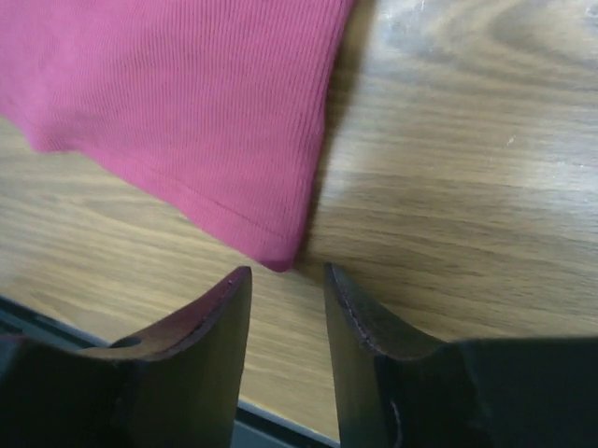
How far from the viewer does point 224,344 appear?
0.097 metres

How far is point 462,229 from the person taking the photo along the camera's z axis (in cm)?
12.0

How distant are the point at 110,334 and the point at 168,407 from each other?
23.1cm

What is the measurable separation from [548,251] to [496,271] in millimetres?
16

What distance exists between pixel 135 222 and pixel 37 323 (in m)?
0.196

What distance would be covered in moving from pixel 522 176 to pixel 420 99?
0.037 meters

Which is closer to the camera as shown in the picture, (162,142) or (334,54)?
(334,54)

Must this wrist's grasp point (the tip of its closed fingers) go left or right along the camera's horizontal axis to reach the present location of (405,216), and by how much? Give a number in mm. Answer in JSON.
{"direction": "right", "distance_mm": 41}

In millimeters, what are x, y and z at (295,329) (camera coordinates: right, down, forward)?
(-2, 48, 172)

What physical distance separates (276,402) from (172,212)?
11.5cm

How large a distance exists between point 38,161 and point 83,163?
4.4 cm

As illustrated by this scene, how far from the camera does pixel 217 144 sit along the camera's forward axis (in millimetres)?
150

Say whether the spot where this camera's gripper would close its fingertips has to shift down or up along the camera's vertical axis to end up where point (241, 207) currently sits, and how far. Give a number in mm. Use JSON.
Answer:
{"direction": "up", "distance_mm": 27}

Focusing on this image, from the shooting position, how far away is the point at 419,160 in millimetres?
119

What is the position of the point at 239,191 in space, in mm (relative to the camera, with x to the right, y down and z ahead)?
(-25, -14, 154)

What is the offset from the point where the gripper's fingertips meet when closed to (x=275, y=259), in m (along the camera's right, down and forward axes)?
(-0.006, -0.005, 0.006)

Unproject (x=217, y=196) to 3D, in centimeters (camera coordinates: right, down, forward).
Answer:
(-3.6, -1.3, 16.0)

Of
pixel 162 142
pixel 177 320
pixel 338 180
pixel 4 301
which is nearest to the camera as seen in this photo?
pixel 177 320

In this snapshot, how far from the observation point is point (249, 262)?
0.170 metres

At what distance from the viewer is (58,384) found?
0.124 feet

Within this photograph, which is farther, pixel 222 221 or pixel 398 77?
pixel 222 221

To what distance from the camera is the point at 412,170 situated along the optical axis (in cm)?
12.1

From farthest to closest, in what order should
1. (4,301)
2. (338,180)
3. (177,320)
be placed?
1. (4,301)
2. (338,180)
3. (177,320)

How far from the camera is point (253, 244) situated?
0.158 meters

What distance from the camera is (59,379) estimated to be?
0.125ft

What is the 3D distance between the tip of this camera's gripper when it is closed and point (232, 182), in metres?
0.045

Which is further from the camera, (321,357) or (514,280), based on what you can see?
(321,357)
